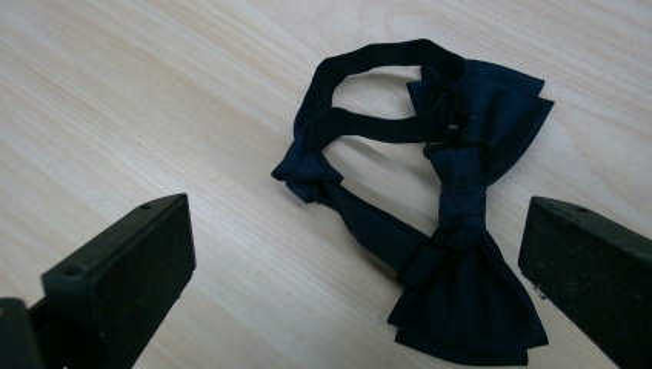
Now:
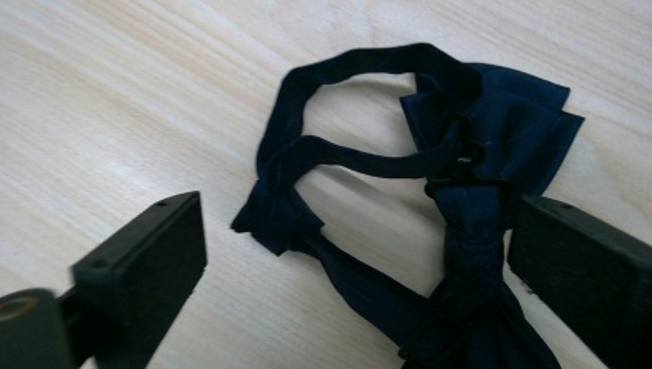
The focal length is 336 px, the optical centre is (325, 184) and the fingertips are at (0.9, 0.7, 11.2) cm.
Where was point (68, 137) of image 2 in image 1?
[150, 111]
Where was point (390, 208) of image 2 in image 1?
[397, 173]
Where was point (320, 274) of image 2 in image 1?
[338, 223]
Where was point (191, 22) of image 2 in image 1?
[250, 27]
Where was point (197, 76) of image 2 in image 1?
[251, 67]
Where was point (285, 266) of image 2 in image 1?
[310, 217]
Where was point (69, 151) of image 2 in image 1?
[150, 121]
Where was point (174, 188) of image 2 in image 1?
[228, 152]
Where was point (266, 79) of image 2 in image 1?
[304, 70]
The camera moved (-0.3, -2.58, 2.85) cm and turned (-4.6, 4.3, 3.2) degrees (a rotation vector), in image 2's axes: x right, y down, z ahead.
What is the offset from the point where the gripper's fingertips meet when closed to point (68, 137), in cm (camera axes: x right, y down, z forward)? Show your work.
Match in image 1: (150, 111)
Lens distortion: small
Without the rotation = (150, 111) rotated by (4.6, -4.3, -3.2) degrees = (108, 90)
Disparity in y = 90 - 137 = -47 px
Pixels from centre = 90 - 184 = -94 px
Depth = (focal length * move down - pixels from centre * move ahead) / disparity = (336 * (-2.58) - (-94) * 2.85) / (-47) = (-866.88 - (-267.9)) / (-47) = -598.98 / (-47) = 12.7 cm
Right of the camera = (x - centre x) * depth / focal length = (68 - 325) * 12.7 / 336 = -9.7 cm
Down from the camera = (y - centre y) * depth / focal length = (137 - 184) * 12.7 / 336 = -1.8 cm
From the fingertips = (right, down, depth) - fingertips = (-9.7, -1.8, 12.7) - (0.9, 0.7, 11.2) = (-10.6, -2.5, 1.5) cm
If I closed now, would that point be between the fingertips? no
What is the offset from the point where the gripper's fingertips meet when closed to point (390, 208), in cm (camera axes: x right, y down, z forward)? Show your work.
Match in image 1: (397, 173)
Lens distortion: small
Without the rotation = (397, 173) rotated by (4.6, -4.3, -3.2) degrees = (370, 143)
Disparity in y = 143 - 208 = -65 px
Pixels from centre = 143 - 184 = -41 px
Depth = (focal length * move down - pixels from centre * move ahead) / disparity = (336 * (-2.58) - (-41) * 2.85) / (-65) = (-866.88 - (-116.85)) / (-65) = -750.03 / (-65) = 11.5 cm
Right of the camera = (x - centre x) * depth / focal length = (390 - 325) * 11.5 / 336 = 2.2 cm
Down from the camera = (y - centre y) * depth / focal length = (208 - 184) * 11.5 / 336 = 0.8 cm
From the fingertips = (right, down, depth) - fingertips = (2.2, 0.8, 11.5) - (0.9, 0.7, 11.2) = (1.3, 0.1, 0.3) cm
If I closed now, would that point be between the fingertips? yes
